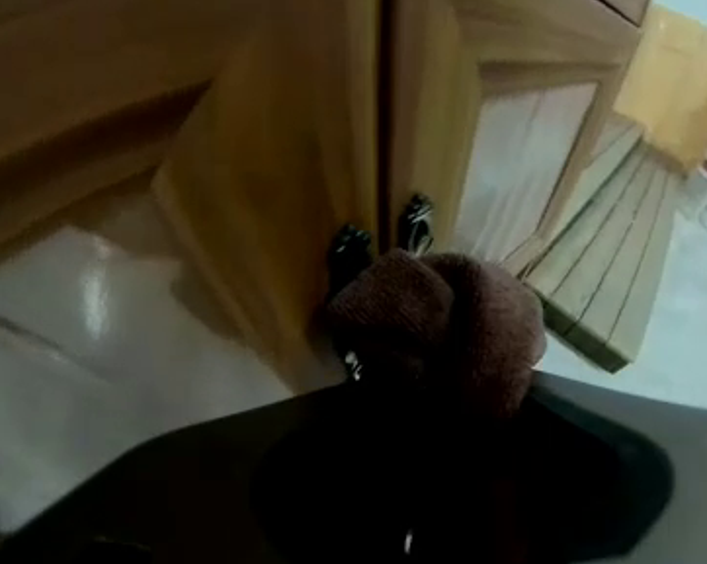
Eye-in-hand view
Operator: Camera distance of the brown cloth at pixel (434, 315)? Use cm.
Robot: 8.4
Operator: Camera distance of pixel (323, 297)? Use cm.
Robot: 12.1
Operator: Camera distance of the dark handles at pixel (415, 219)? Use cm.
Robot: 11.2
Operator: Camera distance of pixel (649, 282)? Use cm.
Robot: 61.1
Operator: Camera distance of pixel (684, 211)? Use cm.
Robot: 80.3
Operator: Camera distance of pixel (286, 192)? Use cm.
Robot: 7.0
